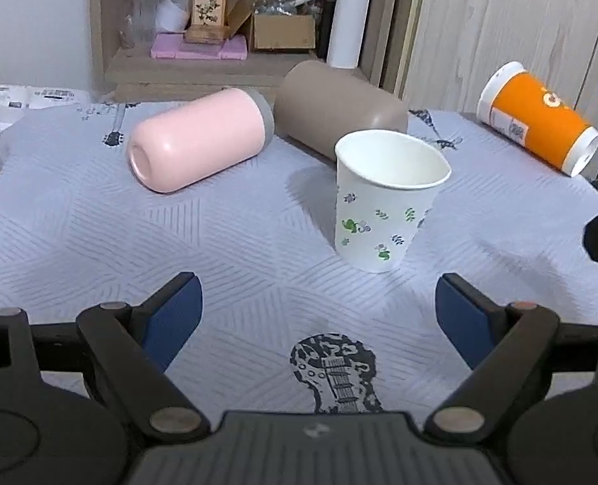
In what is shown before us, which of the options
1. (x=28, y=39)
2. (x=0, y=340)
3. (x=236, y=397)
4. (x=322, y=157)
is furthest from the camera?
(x=28, y=39)

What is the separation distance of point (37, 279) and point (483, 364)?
285 mm

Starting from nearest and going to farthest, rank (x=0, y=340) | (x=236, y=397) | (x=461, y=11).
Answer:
(x=0, y=340)
(x=236, y=397)
(x=461, y=11)

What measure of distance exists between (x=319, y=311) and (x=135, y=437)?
23.9cm

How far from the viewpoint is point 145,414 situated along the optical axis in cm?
6.6

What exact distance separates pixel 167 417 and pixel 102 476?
0.050 ft

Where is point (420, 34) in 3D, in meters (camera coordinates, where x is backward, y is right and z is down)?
(-0.683, 0.190, -0.319)

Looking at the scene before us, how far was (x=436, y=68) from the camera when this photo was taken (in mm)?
726

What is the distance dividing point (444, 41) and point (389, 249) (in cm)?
52.5

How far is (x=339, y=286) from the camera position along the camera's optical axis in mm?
318

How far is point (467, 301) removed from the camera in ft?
0.395

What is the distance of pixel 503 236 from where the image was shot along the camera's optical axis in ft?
1.244

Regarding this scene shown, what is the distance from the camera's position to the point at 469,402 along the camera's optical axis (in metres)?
0.067

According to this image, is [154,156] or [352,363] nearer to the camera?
[352,363]

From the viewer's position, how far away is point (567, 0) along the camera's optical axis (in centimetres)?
65.8

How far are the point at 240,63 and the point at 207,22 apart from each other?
0.141 m

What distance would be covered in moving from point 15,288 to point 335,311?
206mm

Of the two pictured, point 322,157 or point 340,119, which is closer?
point 340,119

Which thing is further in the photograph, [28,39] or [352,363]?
[28,39]

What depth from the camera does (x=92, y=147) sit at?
0.403 meters

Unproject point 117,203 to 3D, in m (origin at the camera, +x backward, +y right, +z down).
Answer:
(-0.350, -0.138, -0.027)

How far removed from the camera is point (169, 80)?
73.3cm

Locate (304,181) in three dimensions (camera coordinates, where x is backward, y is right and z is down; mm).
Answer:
(-405, 5, -51)
